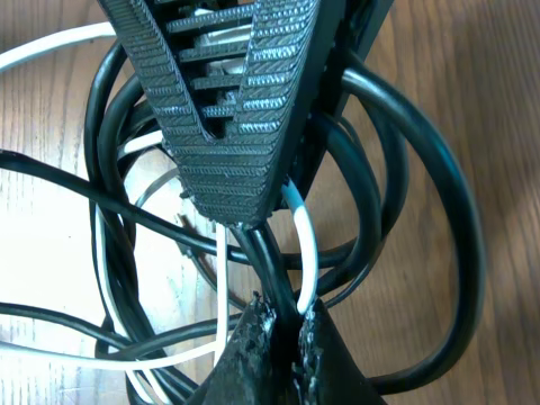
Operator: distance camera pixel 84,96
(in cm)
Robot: Roughly 30.3cm.
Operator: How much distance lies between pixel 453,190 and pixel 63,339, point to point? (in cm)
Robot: Roughly 29.1cm.
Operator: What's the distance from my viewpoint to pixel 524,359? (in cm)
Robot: Roughly 24.9cm.
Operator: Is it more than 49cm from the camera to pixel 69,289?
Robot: No.
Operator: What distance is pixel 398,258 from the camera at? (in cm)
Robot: Roughly 26.5cm.
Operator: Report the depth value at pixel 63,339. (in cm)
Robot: Roughly 26.8cm.
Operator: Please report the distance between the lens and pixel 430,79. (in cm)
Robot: Roughly 28.9cm.
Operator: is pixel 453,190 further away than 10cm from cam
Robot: No.
